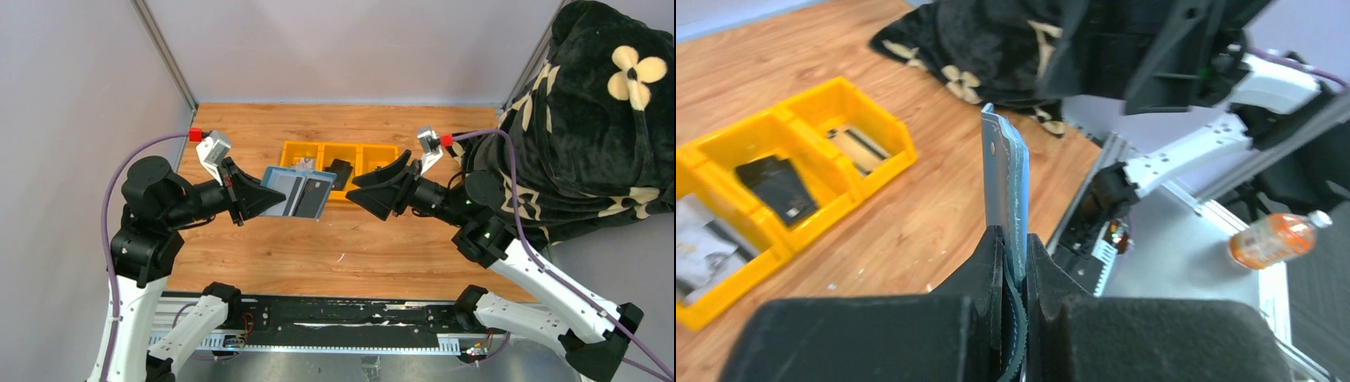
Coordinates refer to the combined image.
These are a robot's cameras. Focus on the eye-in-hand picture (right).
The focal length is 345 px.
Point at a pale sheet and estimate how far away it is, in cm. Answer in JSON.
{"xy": [701, 255], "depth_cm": 42.0}
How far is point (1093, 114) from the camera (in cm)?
92.3
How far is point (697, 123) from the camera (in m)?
0.512
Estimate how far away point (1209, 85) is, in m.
0.347
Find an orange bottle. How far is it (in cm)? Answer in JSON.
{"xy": [1280, 238], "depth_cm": 74.9}
